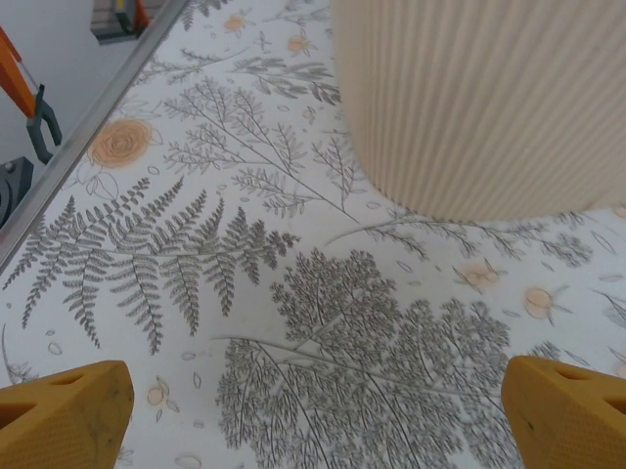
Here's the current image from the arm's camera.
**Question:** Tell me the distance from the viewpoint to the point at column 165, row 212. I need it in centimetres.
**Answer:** Somewhere near 22.0 centimetres.

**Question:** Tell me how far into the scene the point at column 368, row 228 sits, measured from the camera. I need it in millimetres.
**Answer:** Somewhere near 205 millimetres.

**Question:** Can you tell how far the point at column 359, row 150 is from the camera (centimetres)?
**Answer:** 21.4 centimetres, roughly.

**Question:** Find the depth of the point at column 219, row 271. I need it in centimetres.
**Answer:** Maybe 20.1 centimetres.

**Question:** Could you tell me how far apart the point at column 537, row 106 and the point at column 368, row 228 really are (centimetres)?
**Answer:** roughly 9.9 centimetres

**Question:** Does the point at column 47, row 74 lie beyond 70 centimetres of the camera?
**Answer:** no

